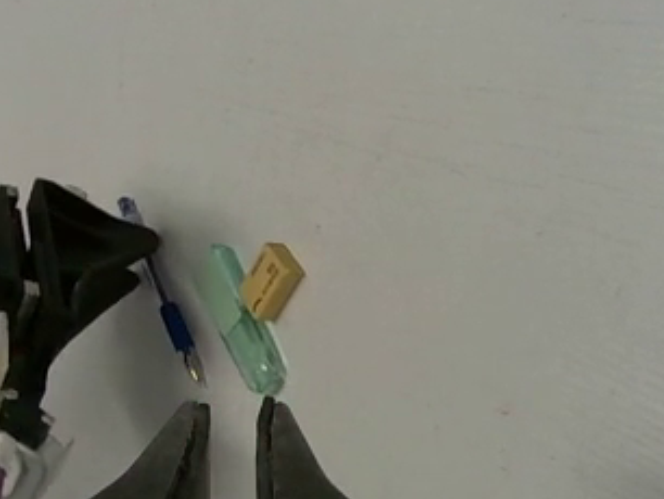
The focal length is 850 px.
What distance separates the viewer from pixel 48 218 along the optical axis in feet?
1.426

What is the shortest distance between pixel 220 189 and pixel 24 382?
0.471 ft

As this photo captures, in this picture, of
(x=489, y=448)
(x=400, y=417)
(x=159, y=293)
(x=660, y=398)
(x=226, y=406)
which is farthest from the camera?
(x=159, y=293)

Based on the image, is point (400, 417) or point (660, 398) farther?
point (400, 417)

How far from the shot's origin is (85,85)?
57.8cm

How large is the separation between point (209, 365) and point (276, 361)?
5.9 cm

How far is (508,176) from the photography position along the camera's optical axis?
330 mm

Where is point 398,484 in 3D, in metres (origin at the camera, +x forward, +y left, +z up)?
(0.355, -0.028, -0.100)

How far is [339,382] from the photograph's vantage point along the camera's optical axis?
1.261ft

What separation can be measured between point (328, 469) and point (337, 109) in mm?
166

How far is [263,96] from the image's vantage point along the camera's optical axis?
0.439 metres

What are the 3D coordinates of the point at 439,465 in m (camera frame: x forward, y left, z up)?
(0.341, -0.043, -0.088)

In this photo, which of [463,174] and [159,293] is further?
[159,293]

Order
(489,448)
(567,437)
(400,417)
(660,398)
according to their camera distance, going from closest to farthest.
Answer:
(660,398), (567,437), (489,448), (400,417)

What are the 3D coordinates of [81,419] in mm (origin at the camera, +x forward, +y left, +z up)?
(555, 169, -115)

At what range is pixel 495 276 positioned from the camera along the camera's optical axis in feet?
1.082

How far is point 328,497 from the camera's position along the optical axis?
97 millimetres

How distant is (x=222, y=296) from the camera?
1.420 ft

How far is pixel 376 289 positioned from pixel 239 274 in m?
0.092

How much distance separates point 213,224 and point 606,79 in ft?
0.744

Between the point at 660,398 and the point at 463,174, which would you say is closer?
the point at 660,398

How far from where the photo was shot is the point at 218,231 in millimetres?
459

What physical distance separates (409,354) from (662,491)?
116mm
